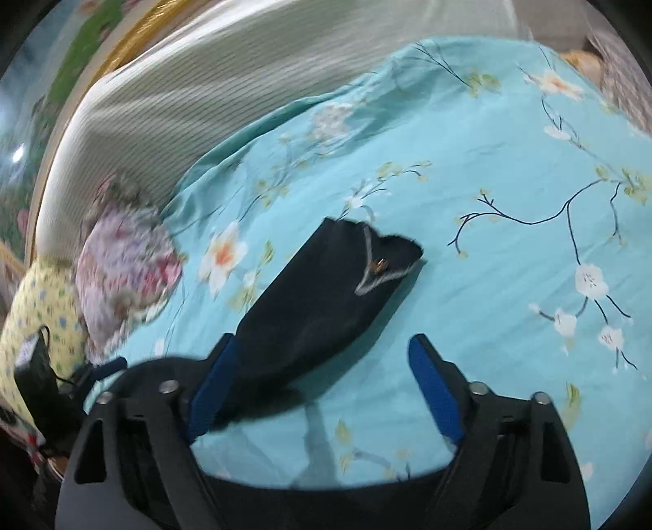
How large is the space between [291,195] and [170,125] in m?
0.263

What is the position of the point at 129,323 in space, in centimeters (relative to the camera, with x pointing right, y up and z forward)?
(-39.4, -10.7, 38.6)

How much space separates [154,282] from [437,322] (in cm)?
45.0

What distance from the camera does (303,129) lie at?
0.328m

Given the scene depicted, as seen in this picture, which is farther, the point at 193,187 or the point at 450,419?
the point at 193,187

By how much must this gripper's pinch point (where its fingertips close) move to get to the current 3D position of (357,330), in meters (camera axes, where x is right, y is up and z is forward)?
(0.020, -0.002, 0.028)

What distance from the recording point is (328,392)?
0.529 feet

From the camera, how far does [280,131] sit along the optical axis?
0.341 metres

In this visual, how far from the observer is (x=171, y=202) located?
1.302ft

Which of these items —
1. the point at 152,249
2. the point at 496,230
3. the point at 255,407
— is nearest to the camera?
the point at 496,230

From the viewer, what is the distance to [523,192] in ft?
0.488

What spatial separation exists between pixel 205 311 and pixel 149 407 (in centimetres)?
25.9

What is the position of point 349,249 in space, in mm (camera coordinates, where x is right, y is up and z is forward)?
(19, 16, 193)

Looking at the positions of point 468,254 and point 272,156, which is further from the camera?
point 272,156

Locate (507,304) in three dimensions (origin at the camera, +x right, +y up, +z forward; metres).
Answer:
(0.114, -0.021, 0.125)

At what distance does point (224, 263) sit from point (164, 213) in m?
0.218

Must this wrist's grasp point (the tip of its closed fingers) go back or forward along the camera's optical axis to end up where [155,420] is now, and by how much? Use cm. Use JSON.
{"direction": "back", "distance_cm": 7.5}

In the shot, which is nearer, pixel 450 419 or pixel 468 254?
pixel 450 419

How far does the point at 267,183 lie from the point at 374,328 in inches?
10.50

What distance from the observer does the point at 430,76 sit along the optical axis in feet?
0.820

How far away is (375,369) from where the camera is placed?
0.153m

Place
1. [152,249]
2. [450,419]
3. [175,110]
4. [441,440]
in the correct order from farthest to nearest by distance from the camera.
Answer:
[152,249] > [175,110] > [441,440] > [450,419]

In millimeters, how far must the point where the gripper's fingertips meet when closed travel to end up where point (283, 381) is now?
63

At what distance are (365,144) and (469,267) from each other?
0.221 meters

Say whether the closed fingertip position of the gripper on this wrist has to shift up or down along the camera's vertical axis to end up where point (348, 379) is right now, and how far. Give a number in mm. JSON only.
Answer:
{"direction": "down", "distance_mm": 38}

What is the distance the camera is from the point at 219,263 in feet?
1.086

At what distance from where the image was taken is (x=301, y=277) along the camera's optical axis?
20.6 centimetres
